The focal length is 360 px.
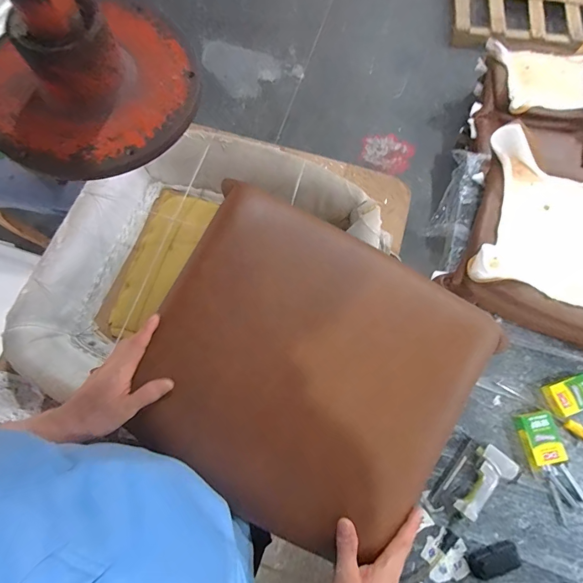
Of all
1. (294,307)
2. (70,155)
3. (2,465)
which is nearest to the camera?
(70,155)

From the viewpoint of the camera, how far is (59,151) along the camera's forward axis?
0.731ft

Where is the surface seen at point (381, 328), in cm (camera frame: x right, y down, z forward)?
(13.2, 5.4, 53.4)

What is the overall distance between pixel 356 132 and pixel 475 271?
1521 mm

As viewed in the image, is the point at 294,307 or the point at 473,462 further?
the point at 473,462

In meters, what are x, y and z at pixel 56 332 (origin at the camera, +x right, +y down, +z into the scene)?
(-0.401, 0.070, 0.622)

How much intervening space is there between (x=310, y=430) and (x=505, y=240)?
74.9 cm

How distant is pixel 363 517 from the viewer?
0.47m

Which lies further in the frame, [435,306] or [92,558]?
[435,306]

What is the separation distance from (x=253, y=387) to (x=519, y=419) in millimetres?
740

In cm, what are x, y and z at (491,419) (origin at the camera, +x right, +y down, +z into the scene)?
(49.4, 31.5, 90.2)

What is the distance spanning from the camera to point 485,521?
82.8 cm

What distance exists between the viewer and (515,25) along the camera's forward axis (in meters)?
2.17

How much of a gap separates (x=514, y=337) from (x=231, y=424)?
0.80 m

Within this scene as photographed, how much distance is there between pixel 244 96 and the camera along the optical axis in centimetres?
212.9

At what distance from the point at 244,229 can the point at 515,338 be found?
796 mm

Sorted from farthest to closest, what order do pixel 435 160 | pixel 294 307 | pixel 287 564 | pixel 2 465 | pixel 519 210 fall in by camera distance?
pixel 435 160 → pixel 287 564 → pixel 519 210 → pixel 294 307 → pixel 2 465

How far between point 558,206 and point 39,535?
1.17 metres

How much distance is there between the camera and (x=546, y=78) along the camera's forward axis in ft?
5.68

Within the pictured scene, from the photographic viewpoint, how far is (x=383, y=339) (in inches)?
20.78

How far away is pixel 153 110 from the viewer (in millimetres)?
237

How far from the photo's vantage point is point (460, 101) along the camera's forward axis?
6.716 ft

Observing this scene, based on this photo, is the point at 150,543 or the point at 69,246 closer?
the point at 150,543
